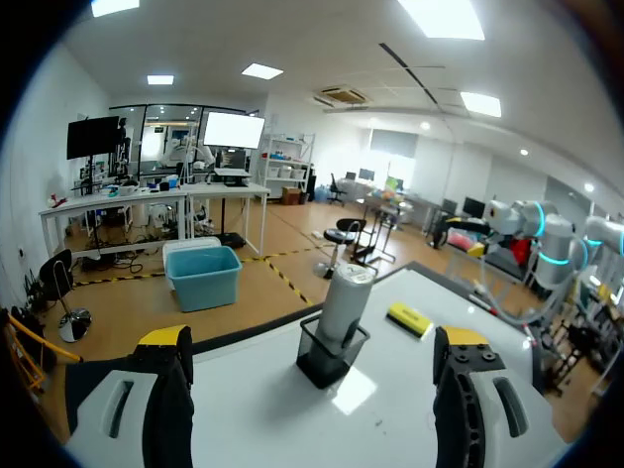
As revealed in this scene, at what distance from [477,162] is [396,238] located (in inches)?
101.21

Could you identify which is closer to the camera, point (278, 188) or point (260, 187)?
point (260, 187)

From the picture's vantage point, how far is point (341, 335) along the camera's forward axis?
0.24 meters

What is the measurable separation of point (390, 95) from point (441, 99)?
38.00 inches

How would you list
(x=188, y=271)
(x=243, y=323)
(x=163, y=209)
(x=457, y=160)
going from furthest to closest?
(x=457, y=160) → (x=163, y=209) → (x=188, y=271) → (x=243, y=323)

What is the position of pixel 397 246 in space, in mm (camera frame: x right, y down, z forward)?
(1444, 204, 3334)

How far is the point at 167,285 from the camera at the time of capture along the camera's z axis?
1.44 m

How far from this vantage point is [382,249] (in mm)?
2917

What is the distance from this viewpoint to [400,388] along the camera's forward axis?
26.6 cm

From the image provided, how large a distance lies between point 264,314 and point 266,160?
3605 millimetres

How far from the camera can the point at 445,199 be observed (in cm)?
387.8

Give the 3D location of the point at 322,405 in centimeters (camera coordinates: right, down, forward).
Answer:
(1.4, 25.2, 23.4)

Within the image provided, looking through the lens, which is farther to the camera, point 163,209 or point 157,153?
point 157,153

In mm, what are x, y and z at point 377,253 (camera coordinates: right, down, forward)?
(953, 278, 2931)

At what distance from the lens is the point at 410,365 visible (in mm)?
317

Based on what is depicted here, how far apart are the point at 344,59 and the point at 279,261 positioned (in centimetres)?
278.2

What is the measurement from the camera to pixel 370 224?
149.39 inches

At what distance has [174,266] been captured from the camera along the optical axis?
1.35 metres

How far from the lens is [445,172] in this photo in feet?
12.63

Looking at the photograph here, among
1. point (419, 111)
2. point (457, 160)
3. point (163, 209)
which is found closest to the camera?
point (163, 209)

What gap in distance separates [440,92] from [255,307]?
11.946 ft

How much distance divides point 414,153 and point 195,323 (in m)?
5.17

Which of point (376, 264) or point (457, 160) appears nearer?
point (376, 264)
